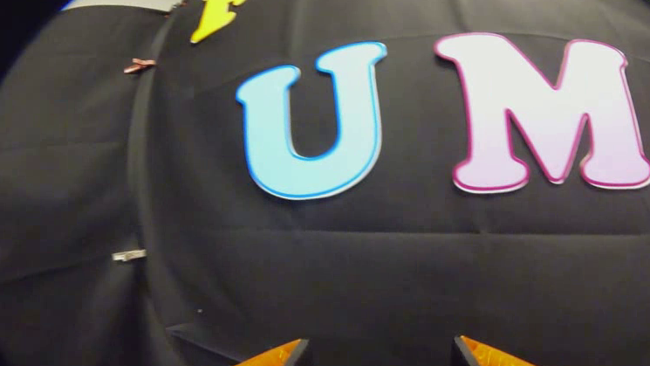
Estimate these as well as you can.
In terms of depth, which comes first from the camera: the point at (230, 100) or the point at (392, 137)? the point at (392, 137)
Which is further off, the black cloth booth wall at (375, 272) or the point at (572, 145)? the black cloth booth wall at (375, 272)
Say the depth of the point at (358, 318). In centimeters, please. 48.6cm
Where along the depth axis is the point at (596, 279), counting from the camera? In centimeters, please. 28.0cm
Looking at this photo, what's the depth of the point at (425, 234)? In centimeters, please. 43.4cm
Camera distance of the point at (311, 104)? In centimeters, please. 53.9cm
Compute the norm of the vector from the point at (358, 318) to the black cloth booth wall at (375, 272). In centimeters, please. 12.1cm
